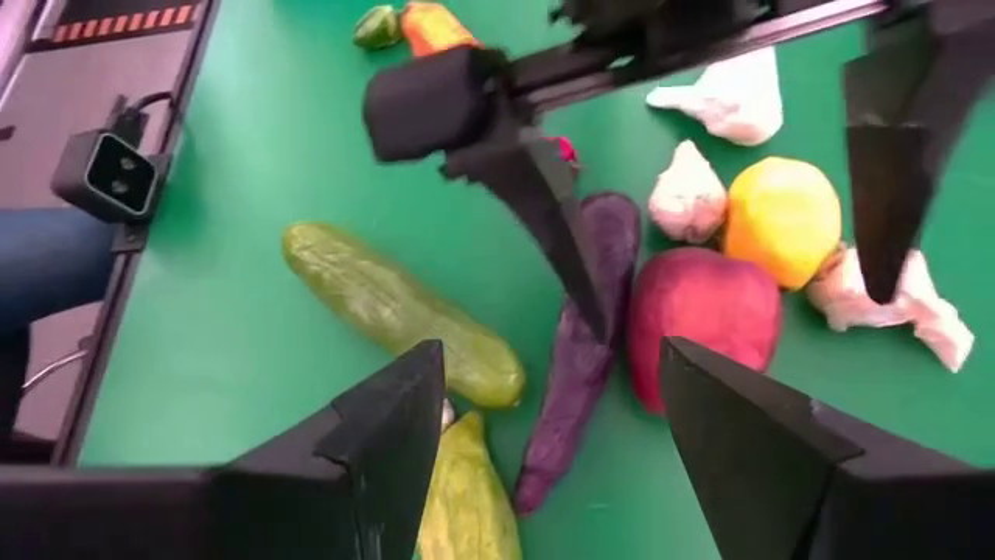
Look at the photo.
Prompt: To protect a centred gripper from the lemon at 785,220, on which side should a bumper pad go, right or left?
Response: right

Prompt: If this image were split down the middle into two tiles, which tile would lack the lemon at 785,220, left or right?
Response: left

Prompt: Were the photo reflected across its vertical midline, where would the garlic bulb at 689,199 end up, left or right?
Response: left

